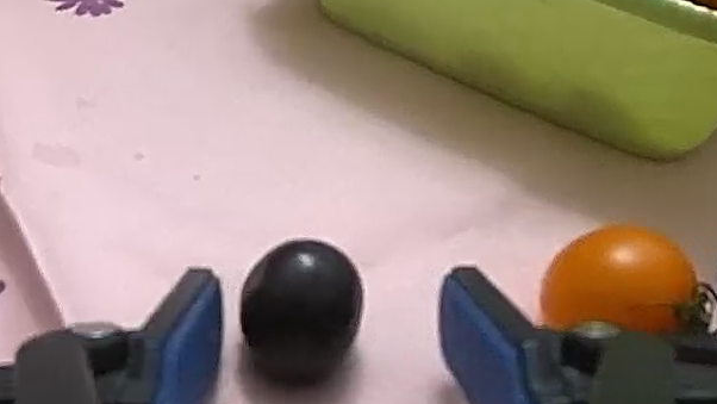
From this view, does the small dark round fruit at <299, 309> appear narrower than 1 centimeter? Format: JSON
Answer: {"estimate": false}
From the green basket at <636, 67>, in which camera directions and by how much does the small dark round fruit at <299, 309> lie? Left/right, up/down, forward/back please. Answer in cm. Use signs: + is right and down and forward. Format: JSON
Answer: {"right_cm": -8.0, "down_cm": 4.3, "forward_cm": -6.3}
